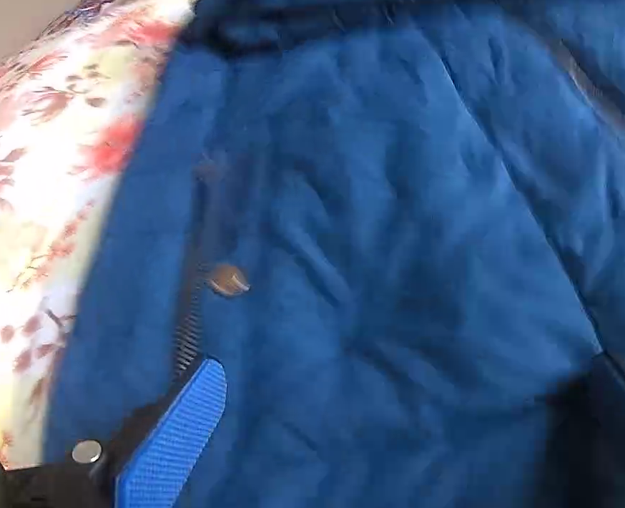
The distance separating the surface at [392, 76] and the surface at [50, 313] is roughly 21.8 cm.
The segment joining the surface at [145, 486] and the surface at [64, 438] has a length of 9.2 cm.
The z-distance from the camera to the surface at [64, 438] is 13.9 cm.
